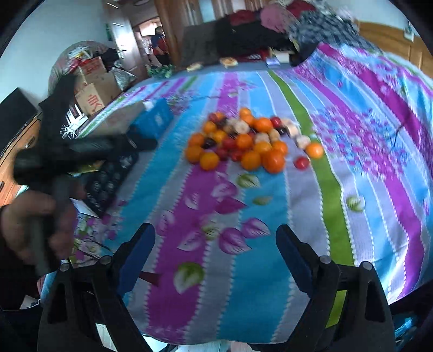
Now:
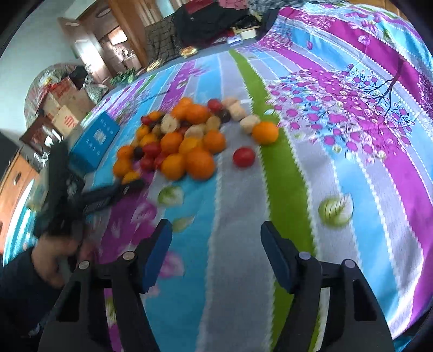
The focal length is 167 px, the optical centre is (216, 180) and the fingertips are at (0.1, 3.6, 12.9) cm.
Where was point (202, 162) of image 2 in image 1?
[276, 161]
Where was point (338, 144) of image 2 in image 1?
[357, 166]
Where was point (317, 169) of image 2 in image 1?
[345, 178]
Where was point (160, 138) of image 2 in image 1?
[233, 136]
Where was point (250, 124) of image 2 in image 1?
[304, 142]
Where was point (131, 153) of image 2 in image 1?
[202, 142]
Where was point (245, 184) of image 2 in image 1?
[304, 180]
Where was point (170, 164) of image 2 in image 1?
[251, 157]
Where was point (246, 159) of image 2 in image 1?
[304, 165]
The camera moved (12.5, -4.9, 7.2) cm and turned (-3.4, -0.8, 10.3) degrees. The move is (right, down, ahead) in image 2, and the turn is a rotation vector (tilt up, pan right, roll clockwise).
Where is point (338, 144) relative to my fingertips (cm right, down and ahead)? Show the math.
Same point in image 1: (357, 166)
Lens distortion: too large to triangulate
Estimated depth ≈ 18.3 cm
Right of the camera ≈ 17.0 cm
Down from the camera ≈ -5.0 cm
From the fingertips = (right, down, depth) − fingertips = (17.0, -5.0, 18.3) − (0.1, 3.6, 12.9) = (16.9, -8.6, 5.4) cm
Between the fingers? no
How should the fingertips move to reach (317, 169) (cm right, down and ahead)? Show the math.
Same point in image 1: (345, 178)
Lens distortion: too large to triangulate
Estimated depth ≈ 17.6 cm
Right of the camera ≈ 12.3 cm
Down from the camera ≈ -1.4 cm
From the fingertips = (right, down, depth) − fingertips = (12.3, -1.4, 17.6) − (0.1, 3.6, 12.9) = (12.2, -5.0, 4.7) cm
Between the fingers? no
